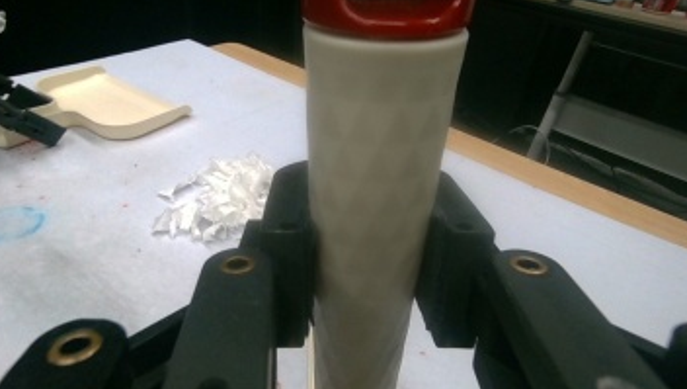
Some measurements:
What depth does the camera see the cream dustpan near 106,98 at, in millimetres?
505 mm
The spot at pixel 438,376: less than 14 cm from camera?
no
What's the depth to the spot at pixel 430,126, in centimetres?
7.0 cm
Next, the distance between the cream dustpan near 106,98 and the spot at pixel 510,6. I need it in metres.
0.967 m
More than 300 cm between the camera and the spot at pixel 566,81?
no
